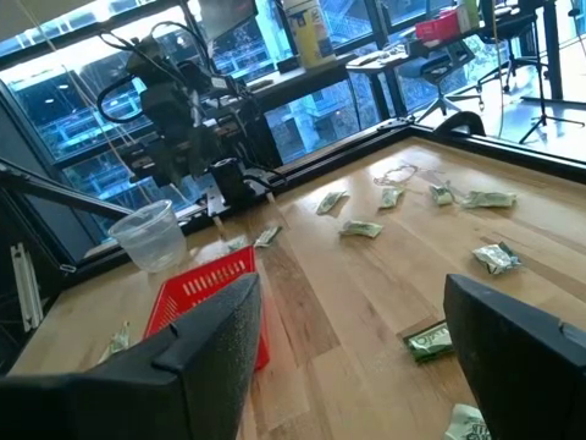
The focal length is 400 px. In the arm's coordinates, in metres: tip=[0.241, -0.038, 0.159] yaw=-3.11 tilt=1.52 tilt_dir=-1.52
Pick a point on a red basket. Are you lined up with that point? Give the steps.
Red basket: at (187, 289)
Going straight down, the gripper lands: below the image
Error right in the image ≈ -0.218 m
Error up in the image ≈ 0.289 m
Image right, in the arm's axes = (cos(yaw), sin(yaw)) = (cos(-3.11), sin(-3.11)) = (-1.000, -0.032)
Image up, in the arm's axes = (-sin(yaw), cos(yaw)) = (0.032, -1.000)
Move = error right · image right + error up · image up = -0.218 · (-1.000, -0.032) + 0.289 · (0.032, -1.000) = (0.227, -0.282) m
Goal = tip + move = (0.241, -0.038) + (0.227, -0.282) = (0.468, -0.320) m
Length of the move = √(0.227² + (-0.282)²) = 0.362 m
Lined up (within 0.02 m)? 0.362 ≥ 0.02, so no
